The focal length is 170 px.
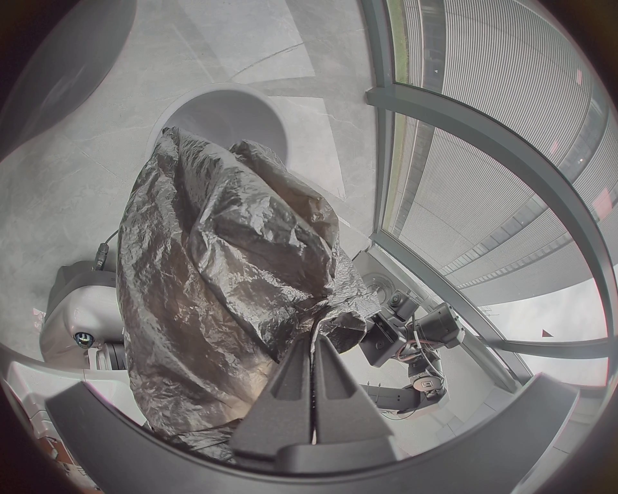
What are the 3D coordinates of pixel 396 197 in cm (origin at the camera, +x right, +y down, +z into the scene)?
(68.3, -39.6, 119.2)

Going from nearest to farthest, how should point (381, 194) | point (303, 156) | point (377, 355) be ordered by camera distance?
point (377, 355) → point (303, 156) → point (381, 194)

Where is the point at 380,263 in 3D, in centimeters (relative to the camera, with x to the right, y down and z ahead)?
(79.6, 17.4, 176.9)

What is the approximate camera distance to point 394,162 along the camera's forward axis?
924mm

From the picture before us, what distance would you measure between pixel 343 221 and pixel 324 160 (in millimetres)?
539

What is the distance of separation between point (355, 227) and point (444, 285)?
1.168 m

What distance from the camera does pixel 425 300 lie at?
165.6 cm

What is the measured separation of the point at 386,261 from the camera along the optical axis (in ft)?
6.183

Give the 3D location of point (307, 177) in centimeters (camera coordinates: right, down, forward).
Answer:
(-0.5, -29.4, 66.6)

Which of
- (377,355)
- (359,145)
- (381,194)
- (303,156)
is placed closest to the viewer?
(377,355)

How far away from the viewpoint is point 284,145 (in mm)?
259

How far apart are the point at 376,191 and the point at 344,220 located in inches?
14.16

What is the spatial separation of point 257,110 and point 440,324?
16.53 inches

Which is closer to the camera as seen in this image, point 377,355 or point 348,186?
point 377,355

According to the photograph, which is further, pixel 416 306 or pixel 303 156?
pixel 303 156

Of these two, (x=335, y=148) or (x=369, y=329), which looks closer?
(x=369, y=329)

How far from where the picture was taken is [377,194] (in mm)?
1214

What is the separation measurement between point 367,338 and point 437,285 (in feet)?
5.874

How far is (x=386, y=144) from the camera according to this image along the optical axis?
2.557ft

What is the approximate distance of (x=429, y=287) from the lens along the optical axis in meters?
1.488

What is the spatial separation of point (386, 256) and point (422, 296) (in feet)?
2.108

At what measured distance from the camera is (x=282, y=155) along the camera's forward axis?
273 mm

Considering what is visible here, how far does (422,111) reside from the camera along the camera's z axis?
426mm
